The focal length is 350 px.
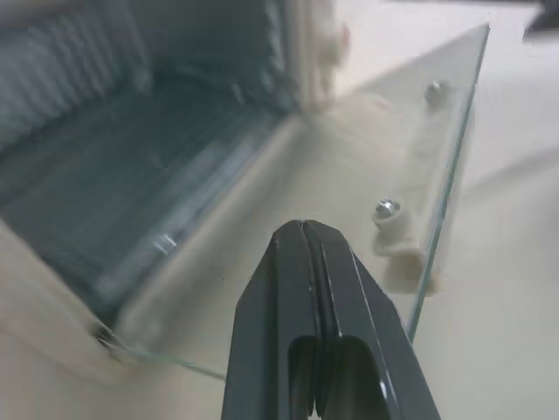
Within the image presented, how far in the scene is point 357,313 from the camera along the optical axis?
0.062m

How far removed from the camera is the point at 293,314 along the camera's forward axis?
0.206 feet

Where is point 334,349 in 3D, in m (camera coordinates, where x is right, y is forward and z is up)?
(0.010, 0.061, -0.024)

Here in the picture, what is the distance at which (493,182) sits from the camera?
0.264 m

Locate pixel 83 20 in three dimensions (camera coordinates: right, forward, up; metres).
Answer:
(-0.179, 0.310, 0.174)

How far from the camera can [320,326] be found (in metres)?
0.063

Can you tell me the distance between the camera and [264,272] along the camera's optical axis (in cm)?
7.2

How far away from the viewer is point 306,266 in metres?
0.070

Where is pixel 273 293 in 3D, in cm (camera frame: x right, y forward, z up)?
(-0.1, 6.6, -1.6)

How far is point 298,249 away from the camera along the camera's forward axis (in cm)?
7.4

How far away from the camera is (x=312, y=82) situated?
0.289 m

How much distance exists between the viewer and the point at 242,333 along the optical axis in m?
0.061
